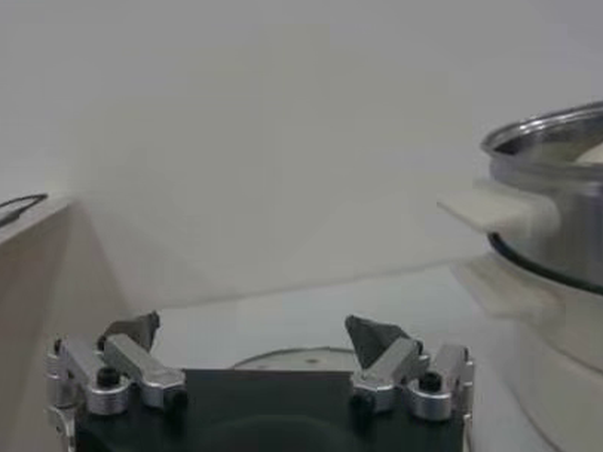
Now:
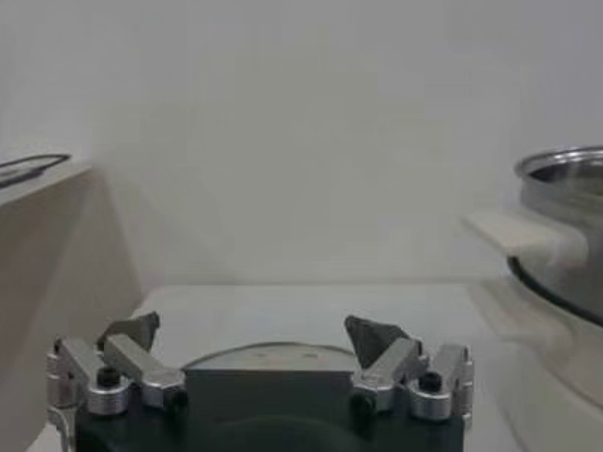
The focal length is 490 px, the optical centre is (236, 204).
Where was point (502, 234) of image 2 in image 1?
[475, 212]
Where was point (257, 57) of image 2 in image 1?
[220, 71]
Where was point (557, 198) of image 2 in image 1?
[525, 169]
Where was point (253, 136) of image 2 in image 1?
[227, 149]
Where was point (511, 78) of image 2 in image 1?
[471, 57]
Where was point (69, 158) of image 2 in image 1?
[46, 197]
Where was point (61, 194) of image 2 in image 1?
[44, 234]
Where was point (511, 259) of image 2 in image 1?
[492, 235]
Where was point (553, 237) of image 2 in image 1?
[524, 208]
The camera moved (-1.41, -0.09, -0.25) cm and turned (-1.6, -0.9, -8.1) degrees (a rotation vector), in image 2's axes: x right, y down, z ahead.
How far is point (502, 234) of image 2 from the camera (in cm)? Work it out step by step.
Same point in image 1: (475, 212)
Lens distortion: small
Without the rotation = (475, 212) rotated by (1.6, 0.9, 8.1) degrees = (482, 233)
Parallax in x = 482 - 502 = -20 px
Pixels from centre = 482 - 236 = 246 px
Depth = (focal length * move right - pixels from centre * move ahead) / parallax = (490 * (-1.41) - 246 * (-0.25)) / (-20) = (-690.9 - (-61.5)) / (-20) = -629.4 / (-20) = 31.5 cm
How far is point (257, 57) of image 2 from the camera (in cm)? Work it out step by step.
Same point in image 1: (220, 71)
Lens distortion: small
Without the rotation = (220, 71) rotated by (1.6, 0.9, 8.1) degrees = (248, 56)
Parallax in x = 248 - 257 = -9 px, too small to triangulate
Depth ~ 67.5 cm
